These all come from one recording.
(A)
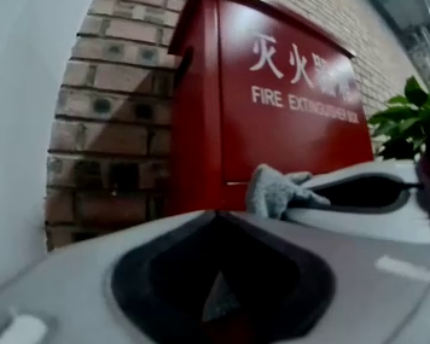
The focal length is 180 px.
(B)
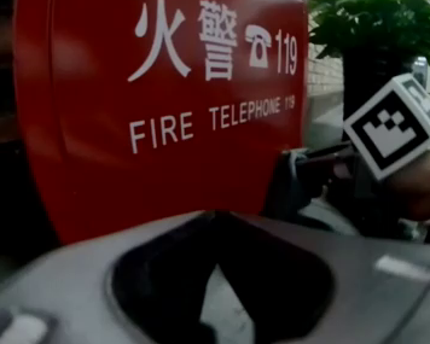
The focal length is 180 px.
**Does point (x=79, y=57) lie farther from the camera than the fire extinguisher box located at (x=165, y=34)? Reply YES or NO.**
NO

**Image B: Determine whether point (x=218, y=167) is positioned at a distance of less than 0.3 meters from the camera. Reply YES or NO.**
YES

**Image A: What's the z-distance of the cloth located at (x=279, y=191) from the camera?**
It's roughly 0.117 meters from the lens.

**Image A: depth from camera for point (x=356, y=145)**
Somewhere near 0.257 meters.

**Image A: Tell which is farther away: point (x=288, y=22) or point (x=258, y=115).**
Looks like point (x=288, y=22).

